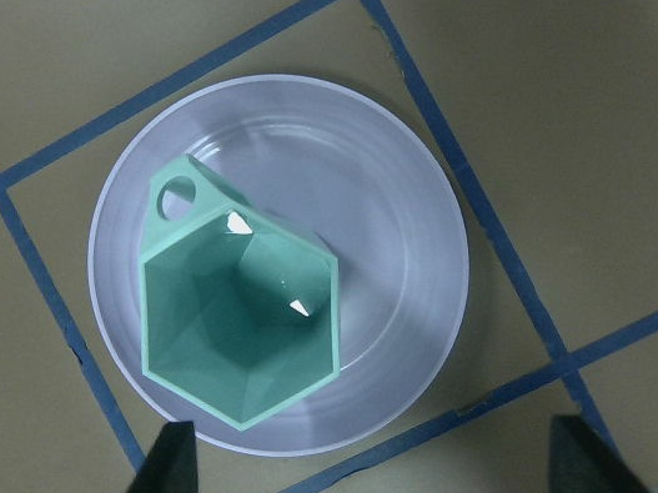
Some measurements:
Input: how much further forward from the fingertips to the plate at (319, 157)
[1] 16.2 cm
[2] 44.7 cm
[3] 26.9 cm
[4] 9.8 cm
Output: 1
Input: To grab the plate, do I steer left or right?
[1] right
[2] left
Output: 2
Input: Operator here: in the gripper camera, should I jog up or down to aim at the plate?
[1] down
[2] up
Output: 2
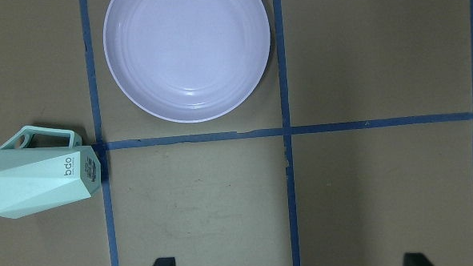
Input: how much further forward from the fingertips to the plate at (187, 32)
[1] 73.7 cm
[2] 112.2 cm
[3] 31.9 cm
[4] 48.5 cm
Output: 3
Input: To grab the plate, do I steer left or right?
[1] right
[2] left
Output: 2
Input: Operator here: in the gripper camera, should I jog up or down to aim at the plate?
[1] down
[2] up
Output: 2
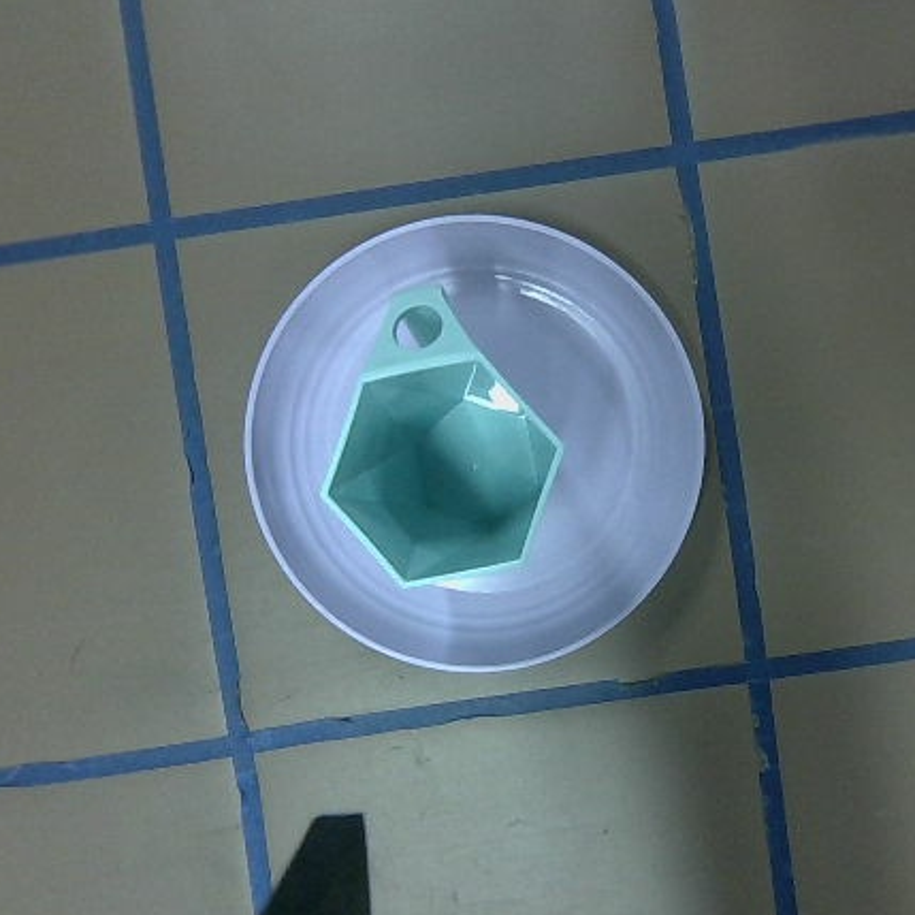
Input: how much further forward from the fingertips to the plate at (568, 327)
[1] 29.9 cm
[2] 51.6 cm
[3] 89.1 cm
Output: 1
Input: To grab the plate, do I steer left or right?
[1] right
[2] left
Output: 2
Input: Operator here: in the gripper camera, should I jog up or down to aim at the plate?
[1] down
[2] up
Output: 2
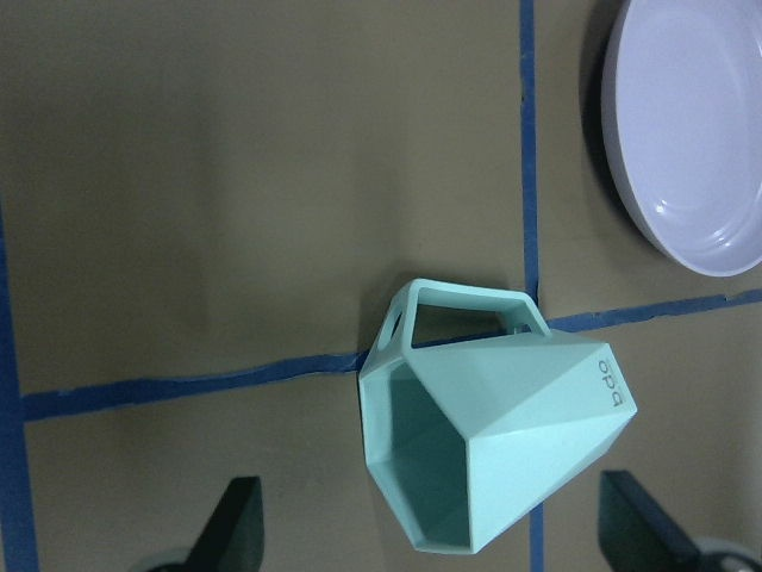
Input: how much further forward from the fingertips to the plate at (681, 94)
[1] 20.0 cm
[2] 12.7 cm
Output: 1
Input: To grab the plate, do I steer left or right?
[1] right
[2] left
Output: 1
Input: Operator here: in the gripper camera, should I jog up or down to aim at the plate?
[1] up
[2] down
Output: 1
